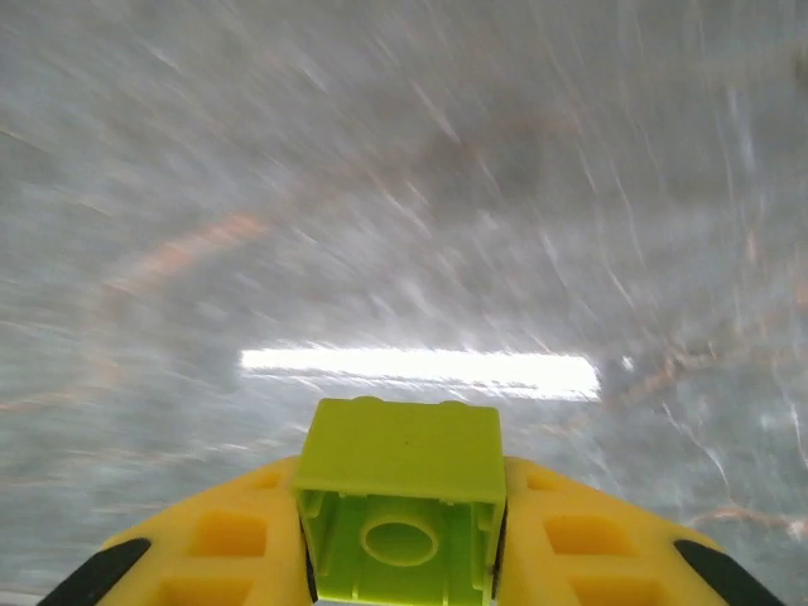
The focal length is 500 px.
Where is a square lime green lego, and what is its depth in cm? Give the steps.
Location: (399, 482)
Endpoints: (296, 498), (503, 504)
Size in the image = √((503 - 296)² + (504 - 498)²) = 207 px
True size ≈ 3.0 cm
Depth = focal length × true size / size in the image = 500 × 3.0 / 207 = 7.2 cm
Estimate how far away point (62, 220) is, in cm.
19.0
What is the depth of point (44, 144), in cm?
18.2
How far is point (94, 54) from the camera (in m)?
0.169
